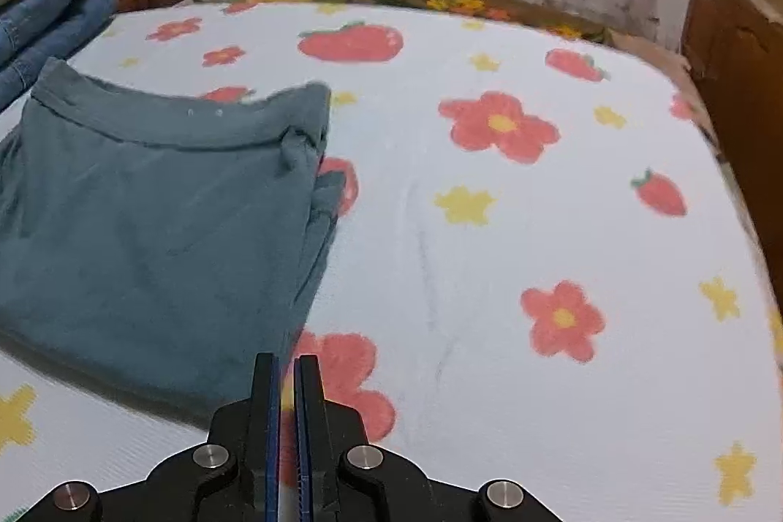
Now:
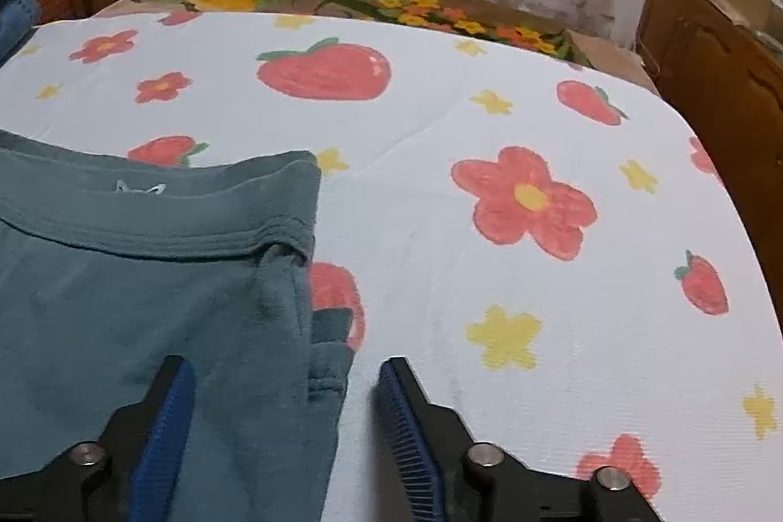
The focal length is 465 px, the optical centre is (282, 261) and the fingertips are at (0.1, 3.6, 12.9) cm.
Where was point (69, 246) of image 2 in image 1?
[150, 145]
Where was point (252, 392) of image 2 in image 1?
[271, 215]
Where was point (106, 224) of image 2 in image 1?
[178, 132]
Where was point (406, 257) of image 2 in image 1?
[394, 155]
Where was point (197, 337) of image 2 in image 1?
[239, 190]
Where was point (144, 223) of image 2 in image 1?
[205, 131]
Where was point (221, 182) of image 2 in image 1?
[262, 105]
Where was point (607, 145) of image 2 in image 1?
[583, 94]
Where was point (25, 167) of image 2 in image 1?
[118, 98]
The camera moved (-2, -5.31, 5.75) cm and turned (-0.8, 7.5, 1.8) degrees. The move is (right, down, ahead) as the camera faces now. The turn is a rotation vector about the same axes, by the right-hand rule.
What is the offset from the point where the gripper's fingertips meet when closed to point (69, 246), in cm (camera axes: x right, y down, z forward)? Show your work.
In image 1: (150, 145)
Lens distortion: noticeable, but triangulation still works here
Corrected for the turn = (150, 145) rotated by (0.8, -7.5, -1.8) degrees = (77, 138)
Shift in y = 138 - 246 = -108 px
Pixels from centre = 138 - 261 = -123 px
Depth = (focal length × move down - pixels from centre × move ahead) / shift = (465 × (-5.31) - (-123) × 5.75) / (-108) = (-2469.15 - (-707.25)) / (-108) = -1761.9 / (-108) = 16.3 cm
Right of the camera ≈ -8.1 cm
Down from the camera ≈ -0.6 cm
Offset = (right, down, depth) - fingertips = (-8.1, -0.6, 16.3) - (0.1, 3.6, 12.9) = (-8.2, -4.2, 3.4) cm
Between the fingers? no
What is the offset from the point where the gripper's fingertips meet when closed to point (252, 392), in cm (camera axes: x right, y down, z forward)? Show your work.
In image 1: (271, 215)
Lens distortion: small
Corrected for the turn = (271, 215) rotated by (0.8, -7.5, -1.8) degrees = (208, 209)
Shift in y = 209 - 392 = -183 px
Pixels from centre = 209 - 261 = -52 px
Depth = (focal length × move down - pixels from centre × move ahead) / shift = (465 × (-5.31) - (-52) × 5.75) / (-183) = (-2469.15 - (-299)) / (-183) = -2170.15 / (-183) = 11.9 cm
Right of the camera ≈ -0.8 cm
Down from the camera ≈ 3.5 cm
Offset = (right, down, depth) - fingertips = (-0.8, 3.5, 11.9) - (0.1, 3.6, 12.9) = (-0.9, -0.1, -1.0) cm
Between the fingers? yes
